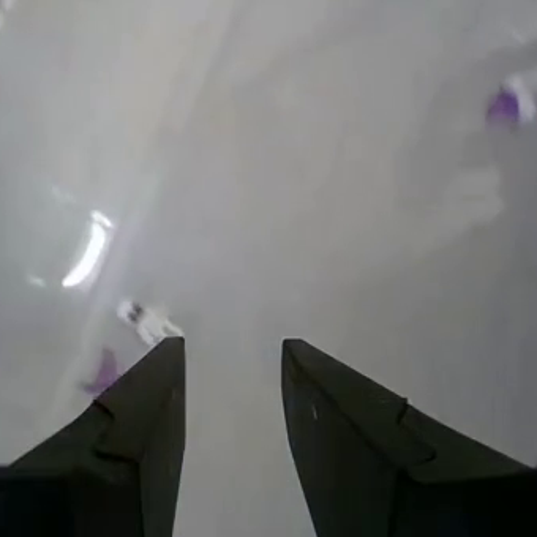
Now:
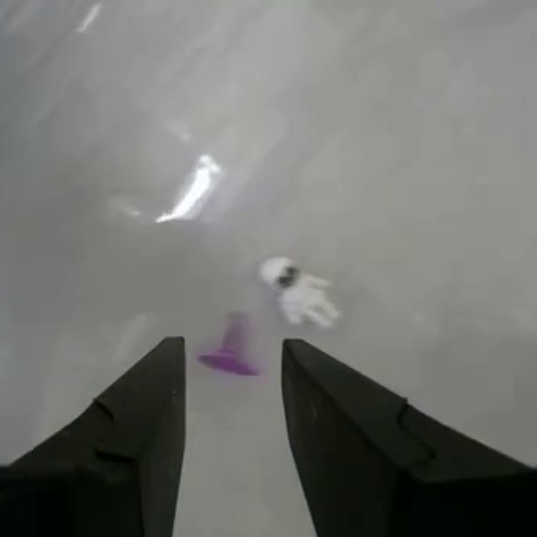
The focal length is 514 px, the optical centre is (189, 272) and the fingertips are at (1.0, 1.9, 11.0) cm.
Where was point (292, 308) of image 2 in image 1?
[149, 335]
